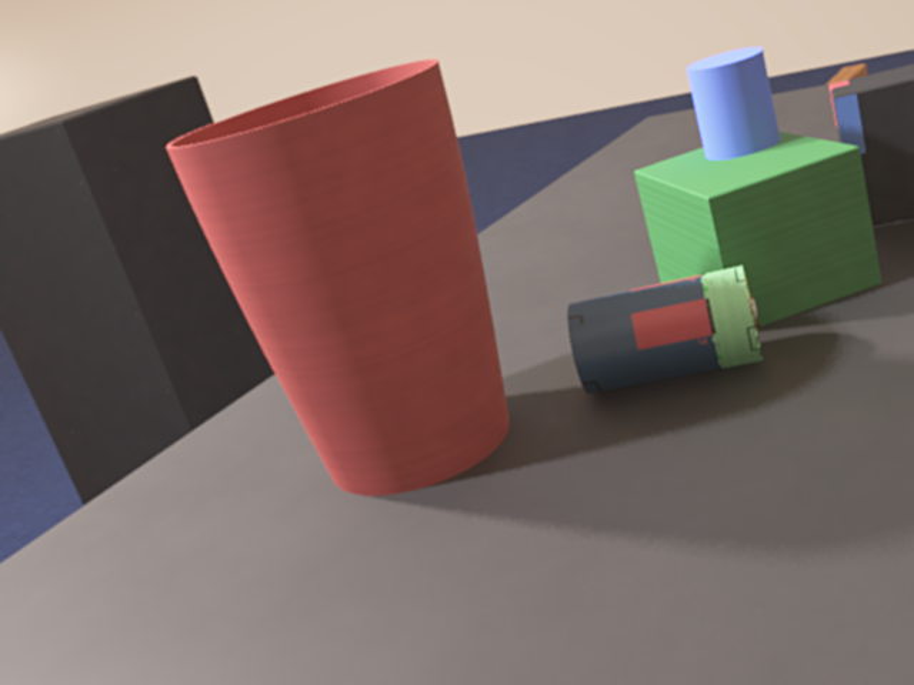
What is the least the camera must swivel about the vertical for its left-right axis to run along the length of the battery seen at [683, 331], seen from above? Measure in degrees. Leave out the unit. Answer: 11
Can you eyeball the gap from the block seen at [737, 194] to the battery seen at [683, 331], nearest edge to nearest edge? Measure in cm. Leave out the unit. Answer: 0.8
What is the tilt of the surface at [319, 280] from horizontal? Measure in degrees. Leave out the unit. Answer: 85
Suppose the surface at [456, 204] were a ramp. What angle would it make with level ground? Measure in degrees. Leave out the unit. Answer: 85
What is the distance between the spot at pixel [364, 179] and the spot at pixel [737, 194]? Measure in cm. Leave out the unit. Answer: 14.3
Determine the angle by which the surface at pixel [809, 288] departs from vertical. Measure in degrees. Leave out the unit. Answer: 0
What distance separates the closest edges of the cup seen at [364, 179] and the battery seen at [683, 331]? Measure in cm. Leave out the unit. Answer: 2.5
